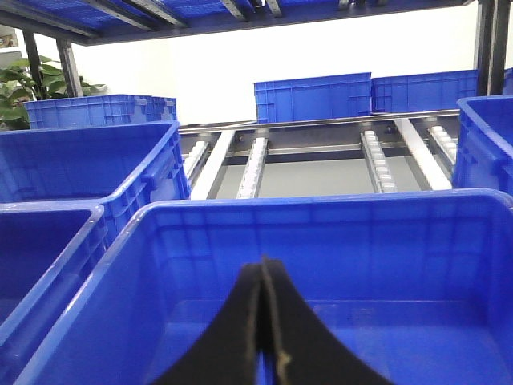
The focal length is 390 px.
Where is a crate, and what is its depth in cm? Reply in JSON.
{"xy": [342, 95], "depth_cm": 131.2}
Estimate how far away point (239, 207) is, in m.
0.466
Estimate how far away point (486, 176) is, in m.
0.575
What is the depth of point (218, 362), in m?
0.068
